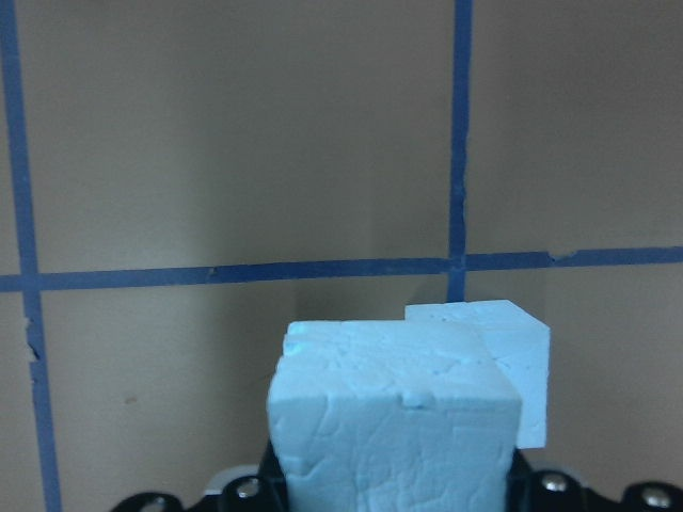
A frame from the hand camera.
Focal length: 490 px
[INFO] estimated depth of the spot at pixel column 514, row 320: 25 cm
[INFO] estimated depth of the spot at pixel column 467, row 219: 28 cm
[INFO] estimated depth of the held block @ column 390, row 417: 12 cm
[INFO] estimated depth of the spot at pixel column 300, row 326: 15 cm
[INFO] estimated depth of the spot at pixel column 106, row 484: 29 cm
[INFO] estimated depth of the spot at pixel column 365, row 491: 11 cm
